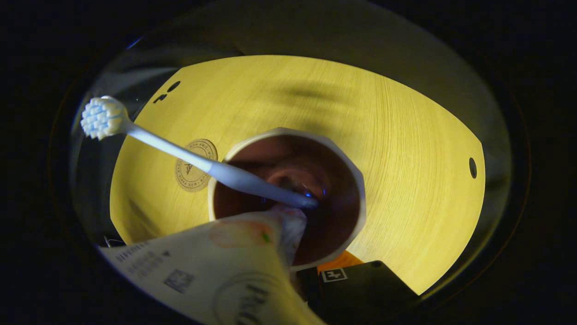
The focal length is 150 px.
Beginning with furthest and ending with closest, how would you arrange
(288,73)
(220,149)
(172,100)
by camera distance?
(172,100) > (288,73) > (220,149)

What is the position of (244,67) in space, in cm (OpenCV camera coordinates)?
(-9.8, -24.1, 25.6)

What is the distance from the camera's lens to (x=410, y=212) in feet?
0.449

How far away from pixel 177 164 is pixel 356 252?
0.304 m

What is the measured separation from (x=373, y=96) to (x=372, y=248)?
0.839 ft

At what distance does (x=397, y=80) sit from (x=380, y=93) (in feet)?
0.284

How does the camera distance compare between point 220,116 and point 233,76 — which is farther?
point 233,76

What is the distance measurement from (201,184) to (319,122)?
192mm

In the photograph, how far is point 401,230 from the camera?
0.132 metres

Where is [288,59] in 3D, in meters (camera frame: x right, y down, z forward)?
(-0.001, -0.253, 0.247)

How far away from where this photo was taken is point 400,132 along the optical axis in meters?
0.171

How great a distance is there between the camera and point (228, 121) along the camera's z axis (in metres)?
0.211

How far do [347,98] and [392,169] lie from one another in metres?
0.135

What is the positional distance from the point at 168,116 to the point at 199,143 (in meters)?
0.172

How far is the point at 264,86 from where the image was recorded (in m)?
0.225

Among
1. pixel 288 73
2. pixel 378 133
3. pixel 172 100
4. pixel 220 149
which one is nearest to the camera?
pixel 378 133

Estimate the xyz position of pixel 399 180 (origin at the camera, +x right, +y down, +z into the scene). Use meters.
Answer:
(0.144, 0.025, 0.153)

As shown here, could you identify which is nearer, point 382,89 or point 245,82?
point 382,89

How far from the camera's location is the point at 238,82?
0.785 feet

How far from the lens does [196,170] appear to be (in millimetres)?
191

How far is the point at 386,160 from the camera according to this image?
0.163 metres

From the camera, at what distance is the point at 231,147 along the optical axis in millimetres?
196

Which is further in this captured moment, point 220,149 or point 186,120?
point 186,120
